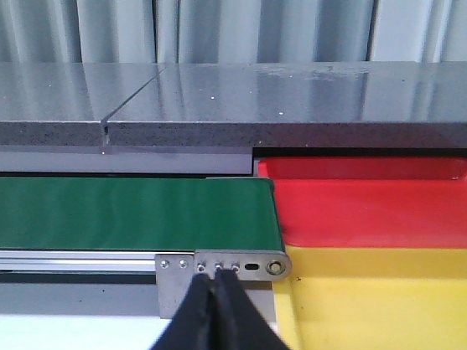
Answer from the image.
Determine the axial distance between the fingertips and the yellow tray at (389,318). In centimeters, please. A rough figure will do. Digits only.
20
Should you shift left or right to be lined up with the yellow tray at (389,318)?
right
